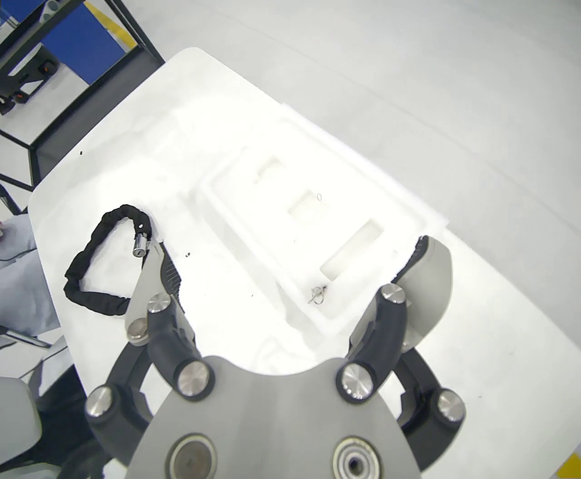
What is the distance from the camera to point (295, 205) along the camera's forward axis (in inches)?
12.36

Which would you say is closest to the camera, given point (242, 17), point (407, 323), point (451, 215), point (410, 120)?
point (407, 323)

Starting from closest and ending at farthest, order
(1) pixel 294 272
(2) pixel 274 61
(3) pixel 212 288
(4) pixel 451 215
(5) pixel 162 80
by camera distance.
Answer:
(1) pixel 294 272 < (3) pixel 212 288 < (5) pixel 162 80 < (4) pixel 451 215 < (2) pixel 274 61

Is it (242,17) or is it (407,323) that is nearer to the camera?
(407,323)

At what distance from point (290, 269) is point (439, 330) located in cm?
20.4

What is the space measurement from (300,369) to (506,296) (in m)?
0.281

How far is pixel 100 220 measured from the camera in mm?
439

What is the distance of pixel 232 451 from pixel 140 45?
147.9 centimetres

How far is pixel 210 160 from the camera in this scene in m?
0.411

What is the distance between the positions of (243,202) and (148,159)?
0.899 feet

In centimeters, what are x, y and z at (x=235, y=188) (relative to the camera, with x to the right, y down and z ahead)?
(-6.7, -6.9, 33.9)

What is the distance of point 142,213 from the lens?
1.306 ft

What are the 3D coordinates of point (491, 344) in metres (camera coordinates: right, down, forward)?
(0.262, 0.135, 0.236)

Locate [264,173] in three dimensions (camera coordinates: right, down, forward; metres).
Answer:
(-0.022, -0.093, 0.339)

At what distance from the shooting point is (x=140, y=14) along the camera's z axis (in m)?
2.044

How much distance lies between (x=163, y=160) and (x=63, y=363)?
30.42 inches

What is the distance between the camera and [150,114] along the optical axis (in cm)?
49.2

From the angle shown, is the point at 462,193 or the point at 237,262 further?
the point at 462,193

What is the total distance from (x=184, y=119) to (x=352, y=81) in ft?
3.510

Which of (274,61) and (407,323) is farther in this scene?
(274,61)

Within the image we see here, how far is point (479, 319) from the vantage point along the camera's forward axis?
24.7 centimetres

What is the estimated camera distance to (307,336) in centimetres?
29.2

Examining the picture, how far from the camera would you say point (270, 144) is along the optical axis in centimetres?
35.0
